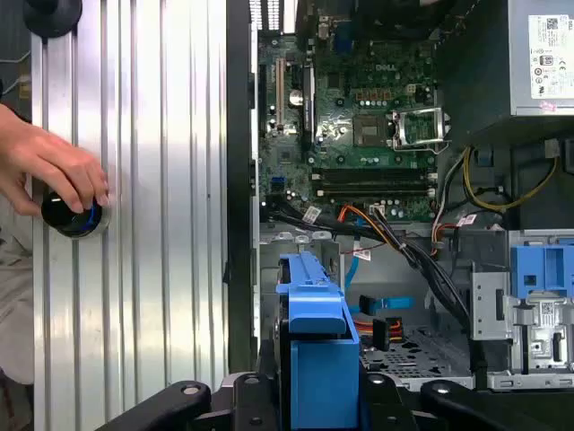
Tell me by how much the surface at <197, 265> is farther from the camera than the connector @ <381, 333>. I need it in cm.
Around 18.3 cm
The perforated grey cage @ <413, 355> or the surface at <429, 53>, farther from camera?
The surface at <429, 53>
Can you tell how far the surface at <154, 390> is from the camera (cm)?
Around 47.4 cm
How far is the surface at <434, 252> from me, looking through this camera (cm)?
Around 43.6 cm
